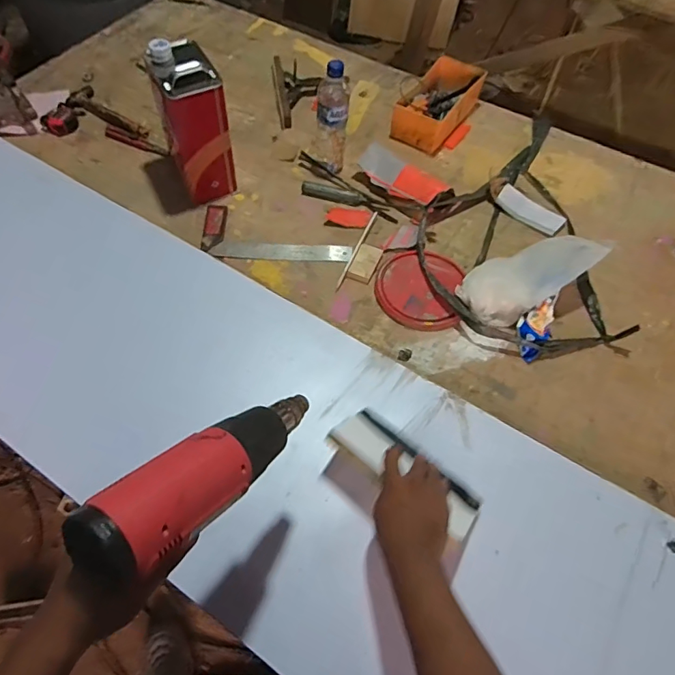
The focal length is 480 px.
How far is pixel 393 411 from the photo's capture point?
2.533 ft

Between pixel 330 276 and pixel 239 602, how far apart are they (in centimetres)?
59.3

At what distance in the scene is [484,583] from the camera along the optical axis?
0.67 meters

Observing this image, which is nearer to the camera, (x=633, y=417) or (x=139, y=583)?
(x=139, y=583)

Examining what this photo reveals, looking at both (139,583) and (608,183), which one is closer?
(139,583)

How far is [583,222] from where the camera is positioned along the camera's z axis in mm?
1070

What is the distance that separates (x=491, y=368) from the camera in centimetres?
86.0

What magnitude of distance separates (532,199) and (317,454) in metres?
0.76

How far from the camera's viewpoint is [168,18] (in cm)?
144.1

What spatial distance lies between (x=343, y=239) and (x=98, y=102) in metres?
0.77

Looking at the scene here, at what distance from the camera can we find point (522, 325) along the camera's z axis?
870mm

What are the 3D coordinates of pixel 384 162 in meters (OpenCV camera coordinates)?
(0.099, -0.379, 1.063)

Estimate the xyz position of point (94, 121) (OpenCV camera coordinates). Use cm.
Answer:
(-60.1, -53.1, 115.2)

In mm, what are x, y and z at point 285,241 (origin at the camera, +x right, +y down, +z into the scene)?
(-108, -193, 973)

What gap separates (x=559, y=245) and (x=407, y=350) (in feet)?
1.11

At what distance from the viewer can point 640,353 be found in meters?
0.90

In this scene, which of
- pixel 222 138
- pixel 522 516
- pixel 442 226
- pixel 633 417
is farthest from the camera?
pixel 442 226

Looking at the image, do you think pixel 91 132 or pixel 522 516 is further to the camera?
pixel 91 132

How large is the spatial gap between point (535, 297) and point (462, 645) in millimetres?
621

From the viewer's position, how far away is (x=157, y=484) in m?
0.36

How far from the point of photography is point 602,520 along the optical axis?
2.264ft

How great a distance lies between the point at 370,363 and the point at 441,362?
13.1cm

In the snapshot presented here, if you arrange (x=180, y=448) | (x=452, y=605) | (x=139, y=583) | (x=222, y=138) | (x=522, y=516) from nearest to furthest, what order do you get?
1. (x=139, y=583)
2. (x=180, y=448)
3. (x=452, y=605)
4. (x=522, y=516)
5. (x=222, y=138)
